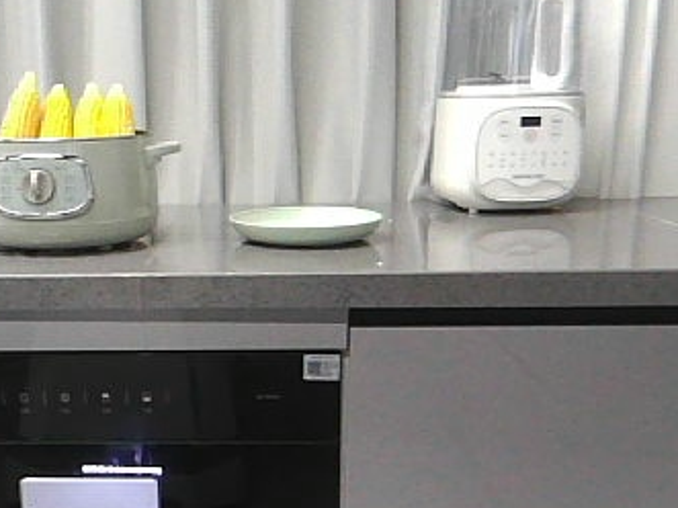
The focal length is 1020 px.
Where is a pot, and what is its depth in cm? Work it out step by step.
Location: (35, 191)
Edges: (60, 140), (60, 246)
Apparent size = 246 - 140 = 106 px
True size ~ 12.2 cm
Depth = focal length * true size / apparent size = 1020 * 12.2 / 106 = 117.4 cm
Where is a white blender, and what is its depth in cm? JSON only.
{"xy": [511, 109], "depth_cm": 143.8}
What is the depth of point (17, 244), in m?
1.222
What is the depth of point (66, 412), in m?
1.175
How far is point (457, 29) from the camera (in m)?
1.580
